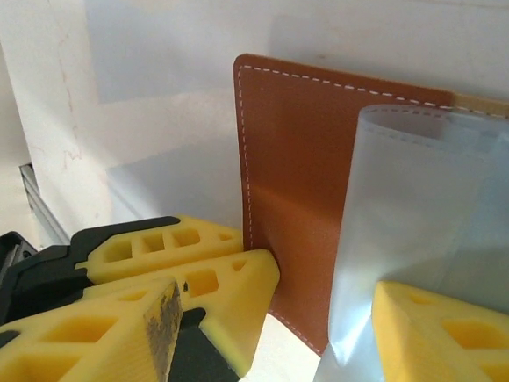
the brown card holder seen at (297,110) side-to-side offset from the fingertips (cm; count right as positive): +0.5
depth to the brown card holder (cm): 9.3
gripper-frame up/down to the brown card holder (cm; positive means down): -4.5
